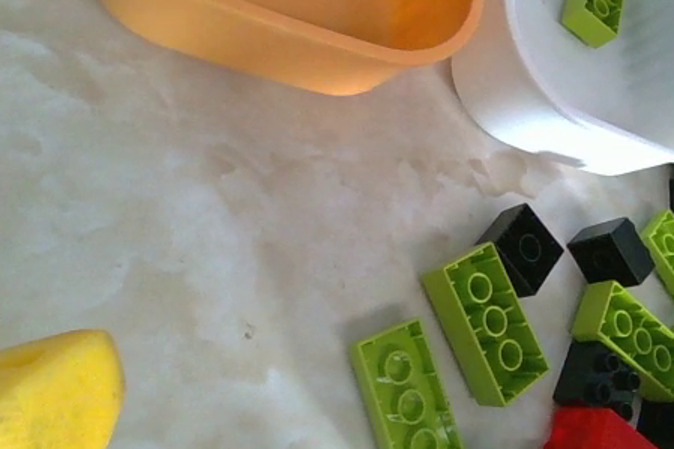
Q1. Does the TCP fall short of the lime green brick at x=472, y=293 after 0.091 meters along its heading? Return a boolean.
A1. True

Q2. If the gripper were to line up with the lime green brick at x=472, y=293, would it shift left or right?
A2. Right.

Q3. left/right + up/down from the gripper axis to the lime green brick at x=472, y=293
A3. Right by 0.025 meters, then down by 0.098 meters.

